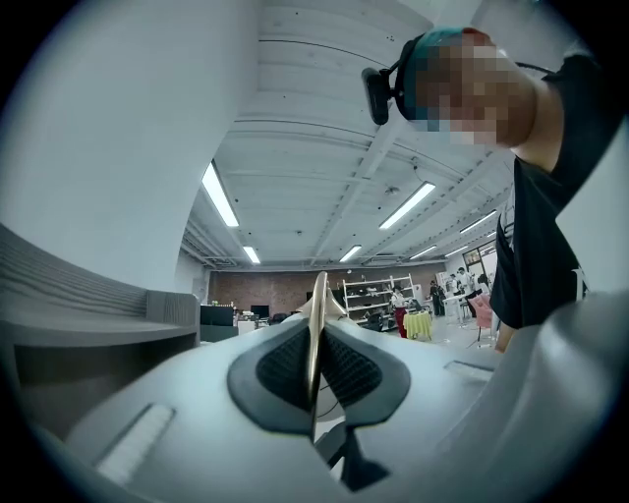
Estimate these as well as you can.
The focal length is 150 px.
As for the point at x=284, y=254 and the point at x=295, y=190, the farther away is the point at x=284, y=254.
As for the point at x=192, y=221 and the point at x=331, y=259, the farther away is the point at x=331, y=259.
Relative to the camera, the point at x=442, y=183 sits at a depth of 205cm.
The camera sees the point at x=385, y=195 at a depth of 237cm.
